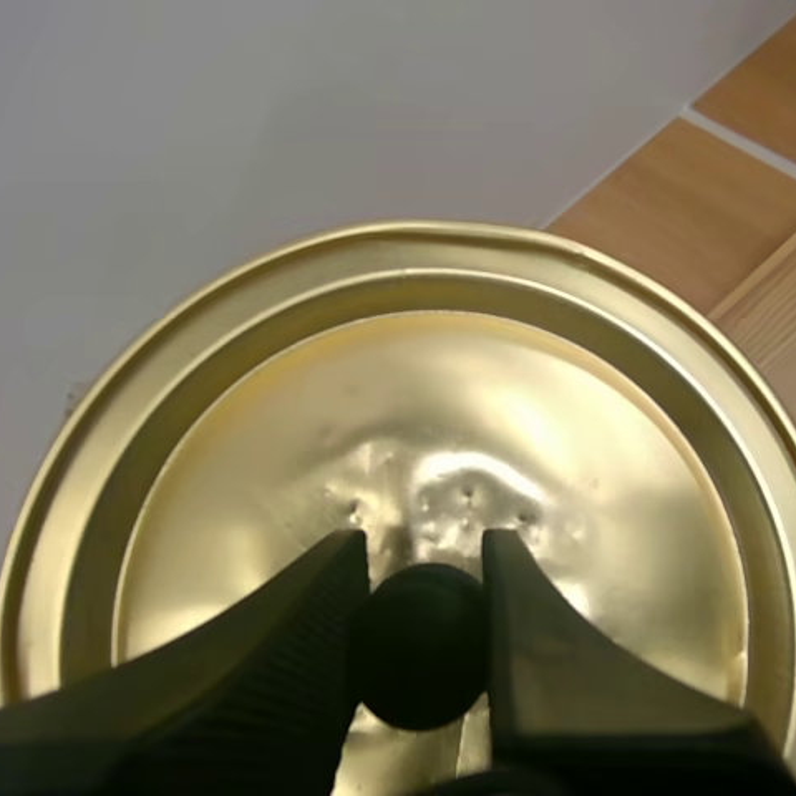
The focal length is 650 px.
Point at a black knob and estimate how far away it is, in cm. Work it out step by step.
Pixel: (420, 637)
Edges: (417, 566), (417, 730)
Size in the image = 730 − 566 = 164 px
Real size ≈ 2.8 cm
Depth = focal length × real size ÷ size in the image = 650 × 2.8 ÷ 164 = 11.1 cm
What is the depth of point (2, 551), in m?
0.340
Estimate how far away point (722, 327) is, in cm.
42.4
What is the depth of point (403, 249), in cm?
14.9
